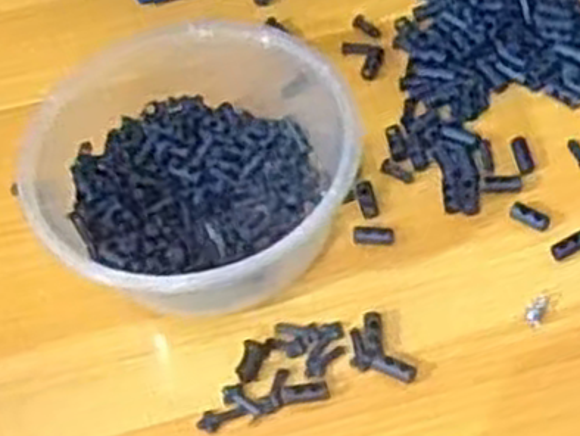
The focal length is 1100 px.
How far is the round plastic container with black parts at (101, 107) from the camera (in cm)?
49.7
